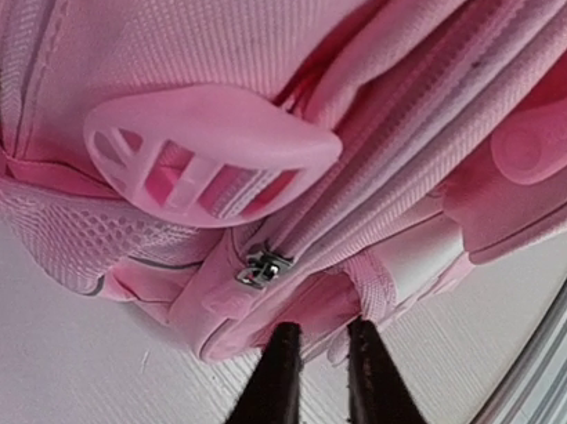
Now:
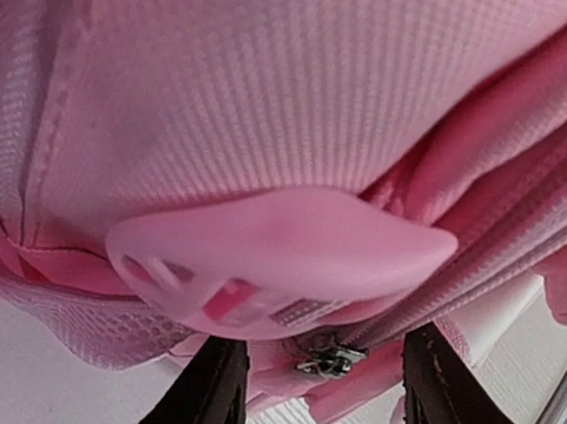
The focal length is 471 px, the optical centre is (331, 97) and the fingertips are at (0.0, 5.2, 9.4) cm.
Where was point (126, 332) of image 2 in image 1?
[93, 235]
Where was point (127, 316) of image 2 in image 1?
[96, 219]
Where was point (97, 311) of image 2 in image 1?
[70, 209]
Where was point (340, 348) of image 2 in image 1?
[270, 255]
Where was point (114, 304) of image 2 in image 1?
[84, 200]
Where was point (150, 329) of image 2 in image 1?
[113, 233]
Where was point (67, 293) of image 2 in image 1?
[46, 190]
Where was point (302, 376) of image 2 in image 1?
[242, 288]
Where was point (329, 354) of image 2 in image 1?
[262, 262]
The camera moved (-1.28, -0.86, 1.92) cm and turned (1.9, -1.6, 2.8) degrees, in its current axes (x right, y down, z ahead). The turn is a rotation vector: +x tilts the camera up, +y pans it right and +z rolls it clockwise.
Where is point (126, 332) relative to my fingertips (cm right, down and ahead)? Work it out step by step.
Same point in image 1: (93, 235)
Lens distortion: too large to triangulate
Estimated depth ≈ 8.0 cm
Right of the camera ≈ -4.1 cm
Down from the camera ≈ 4.7 cm
From the fingertips = (right, down, depth) - fingertips = (-4.1, 4.7, 8.0) - (0.0, 5.2, 9.4) = (-4.1, -0.5, -1.4) cm
Between the fingers? maybe
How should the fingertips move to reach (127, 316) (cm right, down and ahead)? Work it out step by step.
Same point in image 1: (96, 219)
Lens distortion: too large to triangulate
Estimated depth ≈ 7.7 cm
Right of the camera ≈ -3.8 cm
Down from the camera ≈ 4.2 cm
From the fingertips = (right, down, depth) - fingertips = (-3.8, 4.2, 7.7) - (0.0, 5.2, 9.4) = (-3.8, -1.0, -1.7) cm
Between the fingers? maybe
